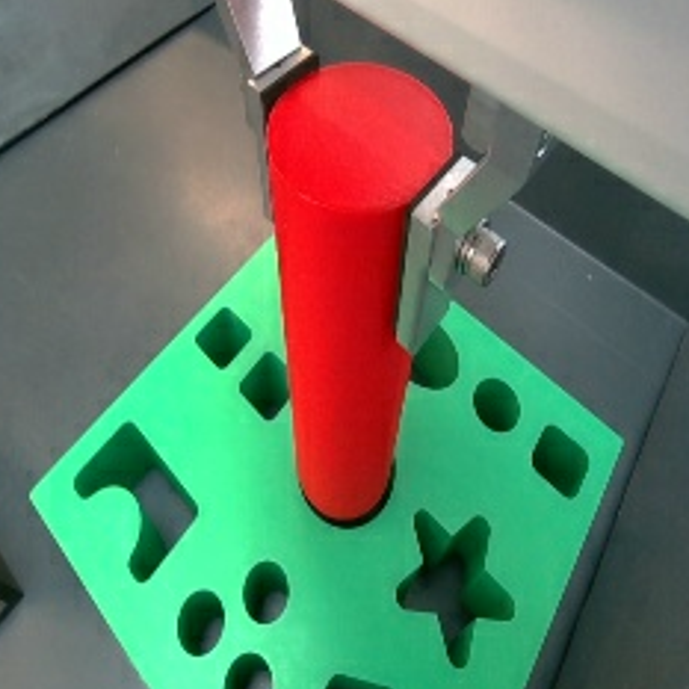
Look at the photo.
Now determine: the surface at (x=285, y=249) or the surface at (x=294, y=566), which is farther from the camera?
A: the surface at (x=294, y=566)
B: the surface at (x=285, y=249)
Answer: A
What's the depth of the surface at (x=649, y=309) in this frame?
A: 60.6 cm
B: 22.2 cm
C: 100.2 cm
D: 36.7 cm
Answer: D
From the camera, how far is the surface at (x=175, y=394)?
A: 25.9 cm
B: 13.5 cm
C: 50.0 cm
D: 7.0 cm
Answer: A
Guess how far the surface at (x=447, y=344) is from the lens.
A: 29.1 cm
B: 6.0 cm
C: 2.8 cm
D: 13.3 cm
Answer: A
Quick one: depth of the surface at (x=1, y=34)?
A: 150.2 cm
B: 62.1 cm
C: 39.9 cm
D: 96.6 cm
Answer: C
